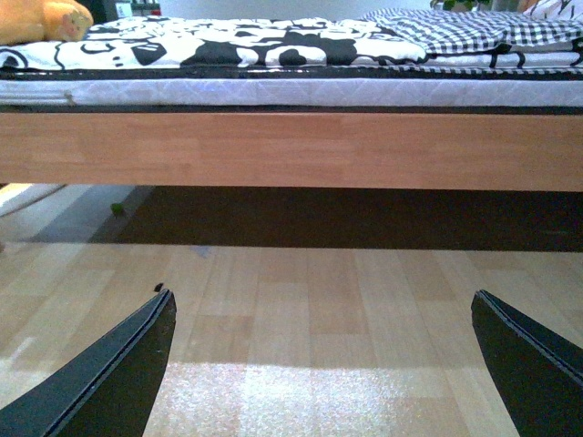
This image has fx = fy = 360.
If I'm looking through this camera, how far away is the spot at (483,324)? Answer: about 9.6 centimetres
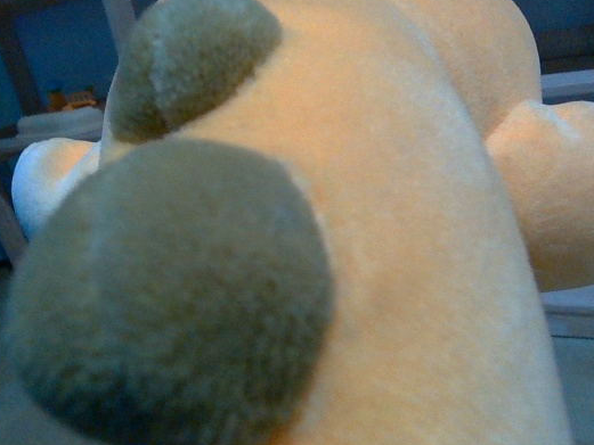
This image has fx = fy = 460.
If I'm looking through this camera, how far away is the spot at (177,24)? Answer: about 6.2 centimetres
